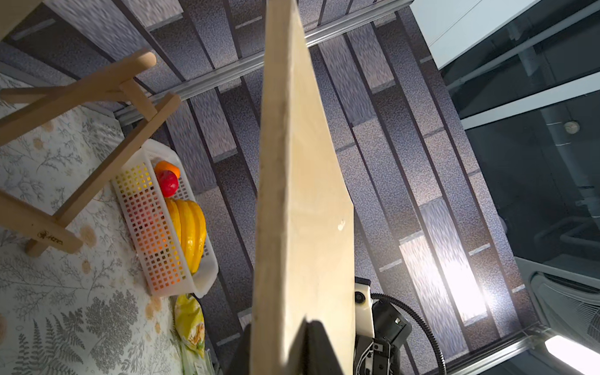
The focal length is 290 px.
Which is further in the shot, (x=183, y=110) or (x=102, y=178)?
(x=183, y=110)

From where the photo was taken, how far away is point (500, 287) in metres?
0.94

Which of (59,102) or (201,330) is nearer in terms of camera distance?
(59,102)

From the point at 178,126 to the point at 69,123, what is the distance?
327 millimetres

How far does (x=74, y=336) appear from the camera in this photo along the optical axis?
1.292ft

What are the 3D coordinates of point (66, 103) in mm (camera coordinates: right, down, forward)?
(-258, -87, 298)

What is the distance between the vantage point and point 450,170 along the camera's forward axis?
91.8 centimetres

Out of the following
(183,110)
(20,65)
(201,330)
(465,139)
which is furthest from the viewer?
(465,139)

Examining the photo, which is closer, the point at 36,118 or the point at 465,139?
the point at 36,118

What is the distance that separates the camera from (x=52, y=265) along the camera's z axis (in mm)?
396

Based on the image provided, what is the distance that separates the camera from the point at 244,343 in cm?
7.3

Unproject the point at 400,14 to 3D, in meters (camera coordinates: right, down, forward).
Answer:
(0.307, -0.503, 0.906)

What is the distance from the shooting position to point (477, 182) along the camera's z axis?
92.6 cm

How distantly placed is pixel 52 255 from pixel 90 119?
13.65 inches

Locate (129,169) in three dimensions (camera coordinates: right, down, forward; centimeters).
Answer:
(-37.3, -3.8, 60.9)

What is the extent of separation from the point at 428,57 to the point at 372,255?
0.59m

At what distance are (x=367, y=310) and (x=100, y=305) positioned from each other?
0.43m

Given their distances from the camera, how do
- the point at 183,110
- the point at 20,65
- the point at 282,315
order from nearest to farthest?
the point at 282,315 < the point at 20,65 < the point at 183,110

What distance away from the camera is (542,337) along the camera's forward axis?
0.91 metres

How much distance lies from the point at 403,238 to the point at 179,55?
780mm

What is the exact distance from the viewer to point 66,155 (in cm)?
50.1

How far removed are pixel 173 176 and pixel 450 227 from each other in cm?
79.5

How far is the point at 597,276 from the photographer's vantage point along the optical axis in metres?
2.15
